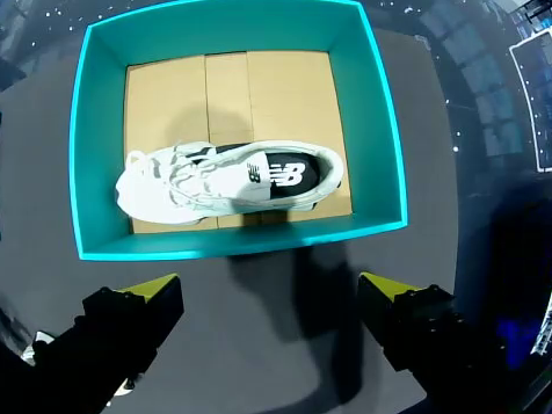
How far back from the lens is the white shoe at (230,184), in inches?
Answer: Roughly 10.4 inches.
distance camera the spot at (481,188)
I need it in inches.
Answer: 17.4 inches or so.
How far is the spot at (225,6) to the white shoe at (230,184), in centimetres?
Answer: About 22.7 centimetres apart.
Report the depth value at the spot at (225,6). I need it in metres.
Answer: 0.225 metres.
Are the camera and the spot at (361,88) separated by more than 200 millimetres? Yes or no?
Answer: Yes
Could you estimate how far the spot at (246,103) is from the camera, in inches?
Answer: It's 13.8 inches away.
